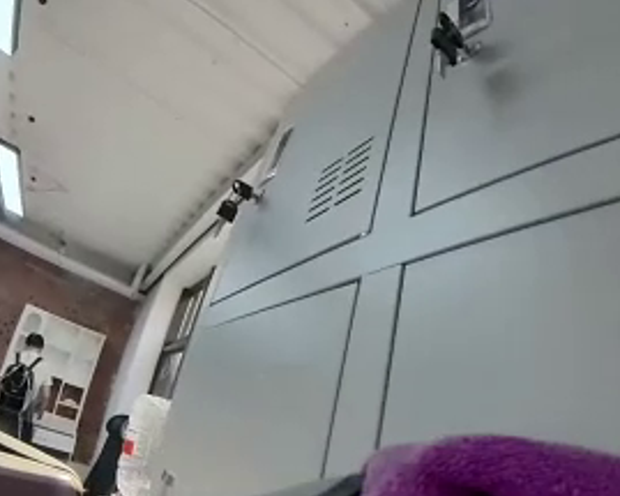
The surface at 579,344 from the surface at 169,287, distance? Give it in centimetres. 411.8 cm
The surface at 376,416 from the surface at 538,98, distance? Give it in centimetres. 17.0 cm
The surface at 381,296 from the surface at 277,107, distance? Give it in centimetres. 199.8 cm
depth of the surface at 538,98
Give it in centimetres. 14.5 cm
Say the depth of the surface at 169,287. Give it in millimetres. 3838 mm
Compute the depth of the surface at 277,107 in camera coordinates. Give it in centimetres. 197.4 cm
